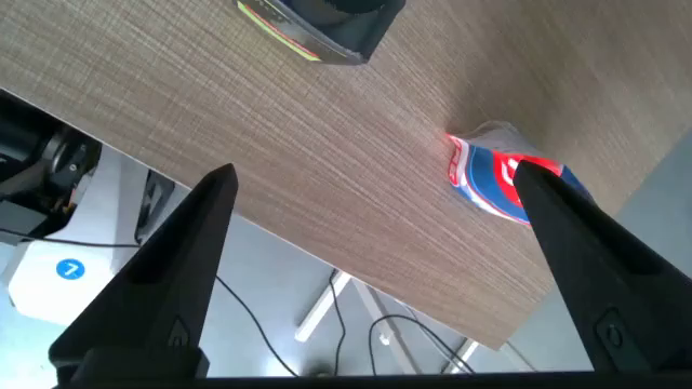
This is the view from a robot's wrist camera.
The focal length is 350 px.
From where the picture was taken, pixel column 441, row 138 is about 278 millimeters away.
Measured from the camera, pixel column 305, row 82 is 231 millimeters away.
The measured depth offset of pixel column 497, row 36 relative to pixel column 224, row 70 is 46 millimeters.
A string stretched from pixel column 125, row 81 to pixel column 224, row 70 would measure 55 millimeters.
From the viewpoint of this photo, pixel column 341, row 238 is 280 millimeters away.
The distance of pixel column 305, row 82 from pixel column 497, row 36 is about 149 millimeters.
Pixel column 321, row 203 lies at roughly 266 millimeters from the camera.
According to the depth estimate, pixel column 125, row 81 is 201 millimeters from the camera.
